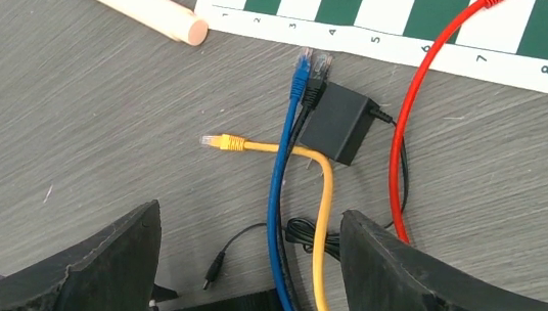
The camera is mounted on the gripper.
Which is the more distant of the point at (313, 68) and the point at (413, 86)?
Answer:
point at (313, 68)
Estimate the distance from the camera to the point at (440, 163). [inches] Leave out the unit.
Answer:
11.7
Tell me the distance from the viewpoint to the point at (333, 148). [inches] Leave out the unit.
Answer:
12.2
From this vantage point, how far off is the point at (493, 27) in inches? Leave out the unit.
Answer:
11.5
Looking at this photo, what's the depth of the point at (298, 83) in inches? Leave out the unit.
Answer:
13.6
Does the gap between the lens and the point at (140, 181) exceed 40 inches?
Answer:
No
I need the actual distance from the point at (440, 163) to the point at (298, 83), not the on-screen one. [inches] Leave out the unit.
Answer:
4.7
